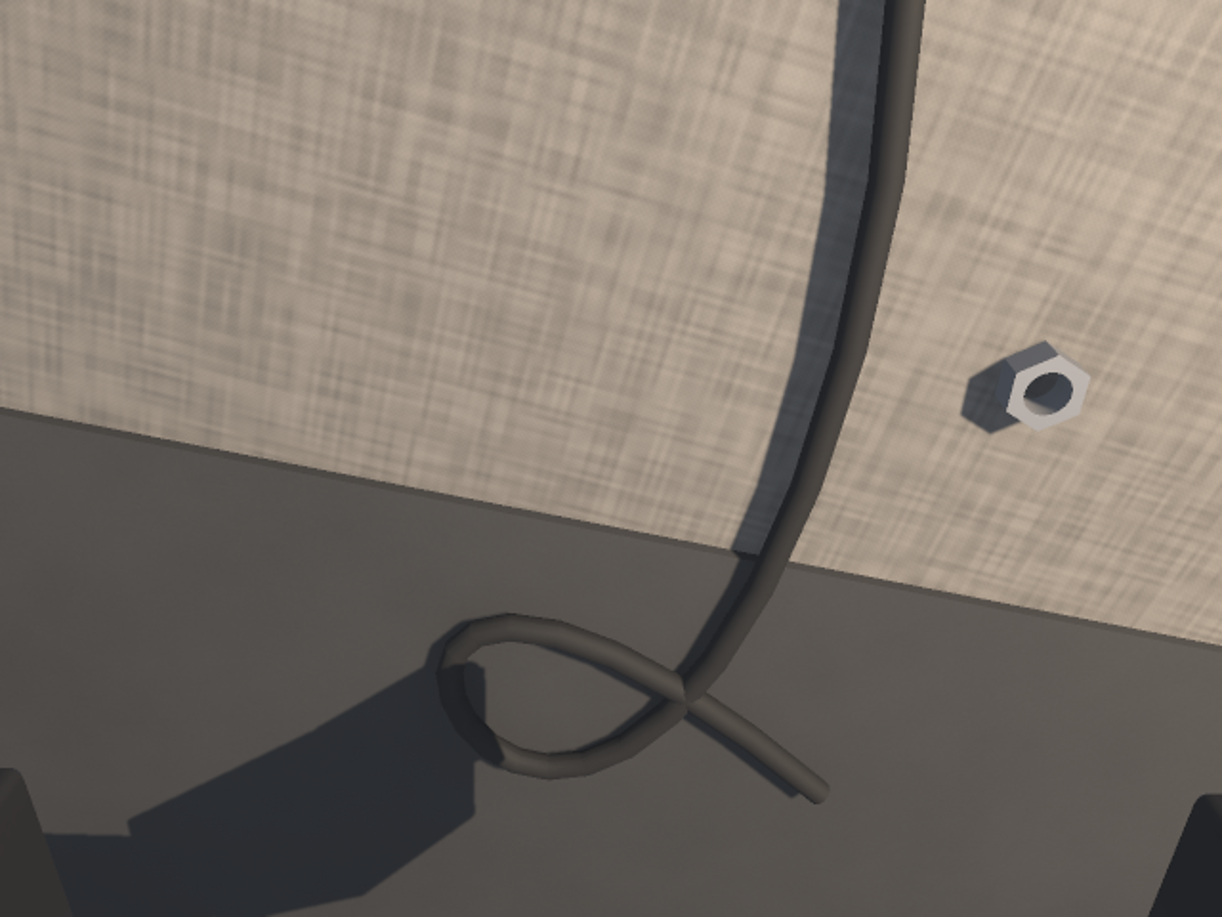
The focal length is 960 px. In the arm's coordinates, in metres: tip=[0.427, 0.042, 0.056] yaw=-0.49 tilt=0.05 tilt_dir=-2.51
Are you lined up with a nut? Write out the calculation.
Nut: at (1049, 404)
Going straight down, the gripper lands at: (626, 407)
Offset right in the image ≈ 0.076 m
Offset up in the image ≈ 0.004 m
Image right, in the arm's axes = (cos(yaw), sin(yaw)) = (cos(-0.49), sin(-0.49)) = (0.882, -0.471)
Image up, in the arm's axes = (-sin(yaw), cos(yaw)) = (0.471, 0.882)
Move = offset right × image right + offset up × image up = 0.076 × (0.882, -0.471) + 0.004 × (0.471, 0.882) = (0.069, -0.032) m
Target = tip + move = (0.427, 0.042) + (0.069, -0.032) = (0.496, 0.010) m
Distance to move = √(0.069² + (-0.032)²) = 0.076 m
Lined up (within 0.02 m)? 0.076 ≥ 0.02, so no
